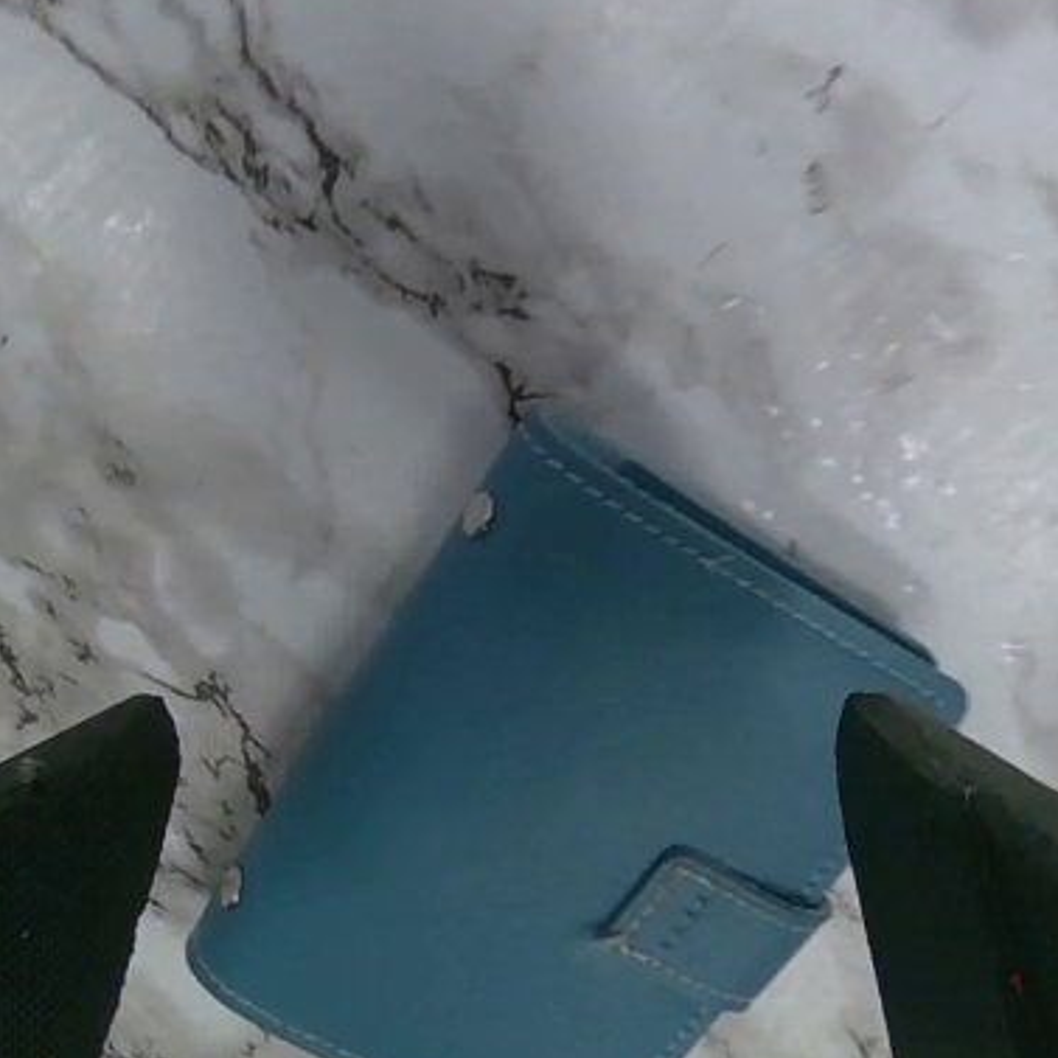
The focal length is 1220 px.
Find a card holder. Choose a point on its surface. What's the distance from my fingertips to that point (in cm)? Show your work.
Where the fingertips would meet: at (504, 719), depth ≈ 14.9 cm
Card holder: at (540, 862), depth ≈ 17.9 cm
Ahead = object depth − fingertip depth = 17.9 − 14.9 = 3.0 cm
Right of the fingertips ≈ 0.4 cm
Down from the fingertips ≈ 2.5 cm
Straight-line distance = √(ahead² + right² + down²) = √(3.0² + 0.4² + 2.5²) = 3.9 cm
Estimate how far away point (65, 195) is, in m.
0.156
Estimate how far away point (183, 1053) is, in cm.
21.6
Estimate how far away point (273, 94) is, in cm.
15.3
